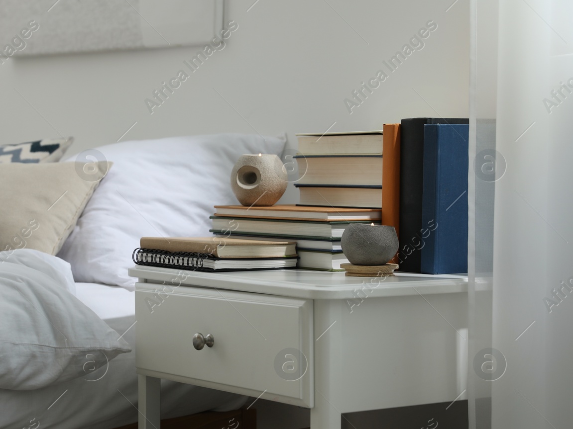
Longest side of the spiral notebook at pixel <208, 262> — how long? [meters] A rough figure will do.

0.2 metres.

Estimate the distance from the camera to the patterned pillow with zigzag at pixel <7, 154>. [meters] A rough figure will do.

2.5 metres.

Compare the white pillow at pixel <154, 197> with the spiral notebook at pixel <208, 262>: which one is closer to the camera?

The spiral notebook.

